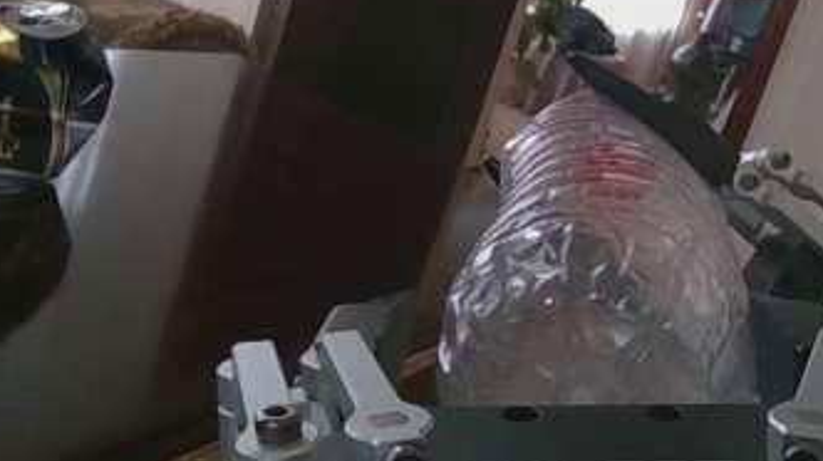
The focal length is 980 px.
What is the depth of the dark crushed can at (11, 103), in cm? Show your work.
True size ≈ 10.3 cm
Edges: (11, 1), (11, 189)
Size in pixels = 189 - 1 = 188 px
Depth = focal length × true size / size in pixels = 980 × 10.3 / 188 = 53.7 cm
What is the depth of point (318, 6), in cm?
237.2
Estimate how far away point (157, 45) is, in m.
1.370
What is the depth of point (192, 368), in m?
0.451
